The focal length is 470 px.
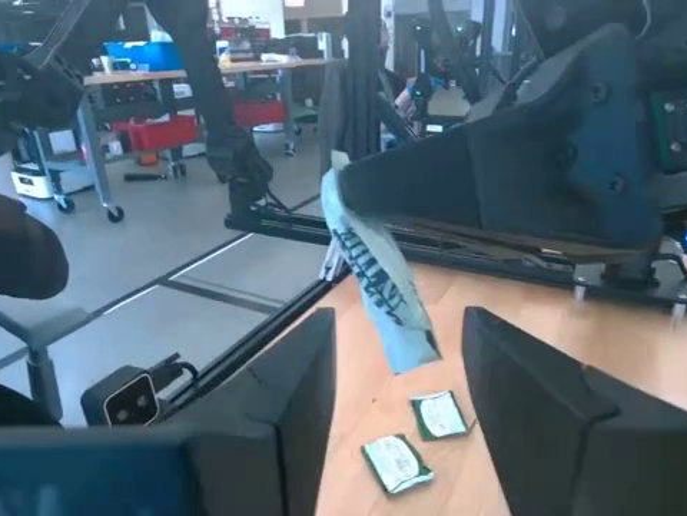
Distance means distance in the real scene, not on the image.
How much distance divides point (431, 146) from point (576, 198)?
4.4cm

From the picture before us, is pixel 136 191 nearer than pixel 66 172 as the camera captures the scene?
No

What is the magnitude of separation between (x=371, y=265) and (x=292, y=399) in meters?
0.07

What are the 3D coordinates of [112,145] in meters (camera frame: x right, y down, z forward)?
(-1.699, -0.828, 3.464)

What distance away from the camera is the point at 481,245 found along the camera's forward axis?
0.495 feet

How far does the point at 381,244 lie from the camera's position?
0.418 ft

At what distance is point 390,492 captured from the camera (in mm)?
325

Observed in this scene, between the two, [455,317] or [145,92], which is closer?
[455,317]

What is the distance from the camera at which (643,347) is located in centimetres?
47.4

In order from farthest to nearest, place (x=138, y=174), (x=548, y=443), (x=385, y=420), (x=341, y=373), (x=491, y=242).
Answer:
(x=138, y=174)
(x=341, y=373)
(x=385, y=420)
(x=491, y=242)
(x=548, y=443)

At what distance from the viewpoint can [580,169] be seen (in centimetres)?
12.9

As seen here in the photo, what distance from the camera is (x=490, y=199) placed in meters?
0.12

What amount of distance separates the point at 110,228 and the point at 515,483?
3315 mm

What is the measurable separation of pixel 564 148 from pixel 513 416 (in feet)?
0.27

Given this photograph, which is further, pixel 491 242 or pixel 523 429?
pixel 491 242

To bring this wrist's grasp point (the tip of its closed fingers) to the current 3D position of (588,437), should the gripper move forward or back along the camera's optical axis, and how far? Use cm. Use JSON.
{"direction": "back", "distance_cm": 4.9}

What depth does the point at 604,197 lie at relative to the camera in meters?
0.12

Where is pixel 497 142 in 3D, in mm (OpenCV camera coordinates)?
(42, -31, 125)

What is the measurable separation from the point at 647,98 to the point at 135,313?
2209 millimetres

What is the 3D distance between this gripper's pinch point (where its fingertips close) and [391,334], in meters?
0.02

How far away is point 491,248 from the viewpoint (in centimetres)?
15.5

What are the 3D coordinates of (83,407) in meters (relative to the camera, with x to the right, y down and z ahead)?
(-0.192, 0.111, 0.349)

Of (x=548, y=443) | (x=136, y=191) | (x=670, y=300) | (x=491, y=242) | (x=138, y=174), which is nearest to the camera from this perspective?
(x=548, y=443)

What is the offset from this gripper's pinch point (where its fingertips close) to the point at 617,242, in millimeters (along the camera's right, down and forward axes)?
(60, -23, 14)

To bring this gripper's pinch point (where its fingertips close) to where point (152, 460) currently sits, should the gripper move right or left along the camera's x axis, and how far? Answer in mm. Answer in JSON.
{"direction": "left", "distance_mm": 28}

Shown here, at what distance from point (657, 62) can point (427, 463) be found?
311 millimetres

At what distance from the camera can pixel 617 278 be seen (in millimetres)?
567
